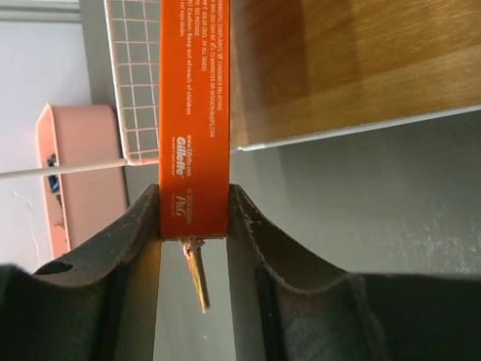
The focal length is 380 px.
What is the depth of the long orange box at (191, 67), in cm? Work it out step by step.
Actual size ≈ 2.3 cm
Edge pixels: (160, 67), (228, 68)
Size in pixels = √((228 − 160)² + (68 − 67)²) = 68 px
Distance from the camera = focal length × actual size / size in pixels = 380 × 2.3 / 68 = 12.9 cm
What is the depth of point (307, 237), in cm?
21.4
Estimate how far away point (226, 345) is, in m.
0.315
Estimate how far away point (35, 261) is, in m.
0.658
